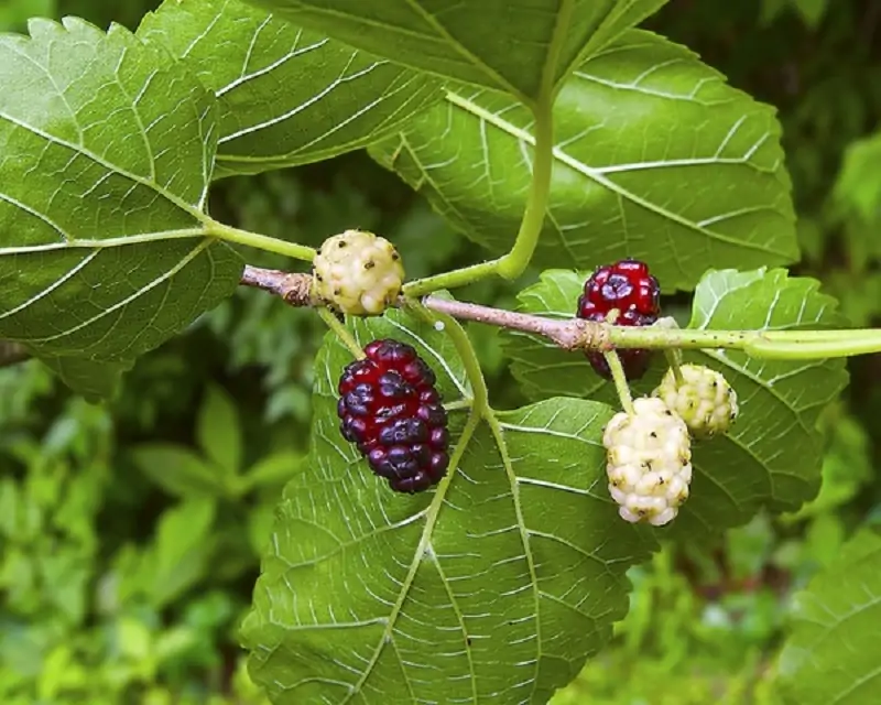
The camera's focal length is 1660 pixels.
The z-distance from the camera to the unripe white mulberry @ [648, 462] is 219 millimetres.
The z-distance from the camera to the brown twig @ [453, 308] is 248 millimetres.
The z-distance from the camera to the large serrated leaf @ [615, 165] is 307 millimetres.
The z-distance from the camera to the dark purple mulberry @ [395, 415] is 231 millimetres.
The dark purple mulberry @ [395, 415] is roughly 14 millimetres across.
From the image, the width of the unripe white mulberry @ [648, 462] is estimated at 11 millimetres.
